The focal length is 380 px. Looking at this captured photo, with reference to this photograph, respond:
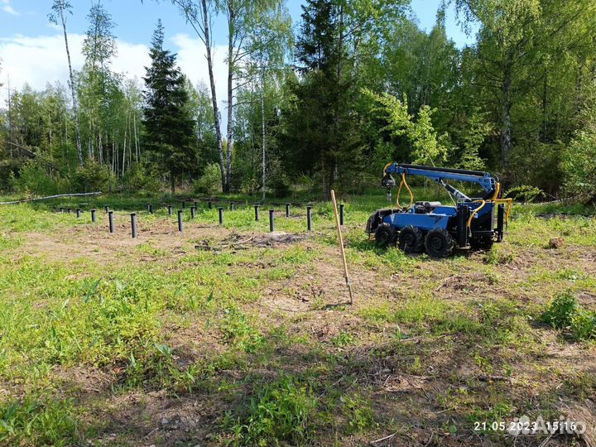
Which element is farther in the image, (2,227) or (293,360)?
(2,227)

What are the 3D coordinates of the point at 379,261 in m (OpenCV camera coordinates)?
(1.60, 0.74, 7.48)

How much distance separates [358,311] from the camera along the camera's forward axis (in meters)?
4.99

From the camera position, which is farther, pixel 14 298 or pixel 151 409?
pixel 14 298

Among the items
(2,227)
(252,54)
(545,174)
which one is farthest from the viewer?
(252,54)

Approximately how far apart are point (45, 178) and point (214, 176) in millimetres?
10033

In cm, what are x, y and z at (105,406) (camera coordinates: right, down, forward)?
(-156, 148, 310)

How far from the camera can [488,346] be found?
3.90 metres

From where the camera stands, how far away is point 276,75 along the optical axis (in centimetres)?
2373

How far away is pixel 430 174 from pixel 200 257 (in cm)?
527

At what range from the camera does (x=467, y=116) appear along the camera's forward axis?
22.4 m

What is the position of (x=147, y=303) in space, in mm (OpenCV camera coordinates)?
(-1887, 1003, 4789)

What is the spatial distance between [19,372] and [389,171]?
7544mm

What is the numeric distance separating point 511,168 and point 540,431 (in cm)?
1795

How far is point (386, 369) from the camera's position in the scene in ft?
11.6

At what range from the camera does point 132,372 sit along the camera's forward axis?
11.7 ft

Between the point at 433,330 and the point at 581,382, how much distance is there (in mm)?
1436

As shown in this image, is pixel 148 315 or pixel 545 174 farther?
pixel 545 174

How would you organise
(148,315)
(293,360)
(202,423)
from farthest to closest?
(148,315), (293,360), (202,423)

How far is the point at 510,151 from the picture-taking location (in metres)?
19.0

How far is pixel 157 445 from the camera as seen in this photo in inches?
104

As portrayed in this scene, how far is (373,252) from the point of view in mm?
8172

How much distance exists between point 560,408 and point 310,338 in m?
2.32
